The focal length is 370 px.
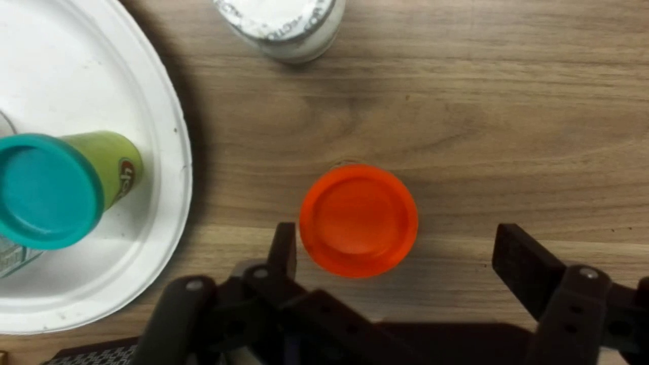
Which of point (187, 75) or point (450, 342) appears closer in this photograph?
point (450, 342)

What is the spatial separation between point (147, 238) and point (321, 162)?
10.3cm

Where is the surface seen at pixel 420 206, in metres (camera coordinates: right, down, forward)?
(0.054, 0.012, 0.215)

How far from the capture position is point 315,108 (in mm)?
200

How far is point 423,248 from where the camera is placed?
222 mm

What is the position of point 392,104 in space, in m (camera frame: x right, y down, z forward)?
(0.035, -0.043, 0.199)

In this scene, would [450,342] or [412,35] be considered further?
[412,35]

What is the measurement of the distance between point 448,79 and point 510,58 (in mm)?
33

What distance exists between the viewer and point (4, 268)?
0.177 m

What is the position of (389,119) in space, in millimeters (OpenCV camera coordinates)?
(34, -35, 201)

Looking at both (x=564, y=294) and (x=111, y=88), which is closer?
(x=564, y=294)

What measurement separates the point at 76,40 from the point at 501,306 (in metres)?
0.281

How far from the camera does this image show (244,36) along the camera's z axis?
12.3 cm

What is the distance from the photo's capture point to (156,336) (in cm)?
8.8

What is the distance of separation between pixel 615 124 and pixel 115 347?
12.52 inches

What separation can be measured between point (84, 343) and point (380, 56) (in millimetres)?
257

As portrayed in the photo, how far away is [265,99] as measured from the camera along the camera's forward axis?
0.652ft

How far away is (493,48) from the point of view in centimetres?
19.1

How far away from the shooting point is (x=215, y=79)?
196 millimetres

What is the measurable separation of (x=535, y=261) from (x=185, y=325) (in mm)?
113

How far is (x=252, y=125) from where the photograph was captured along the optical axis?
7.99 inches
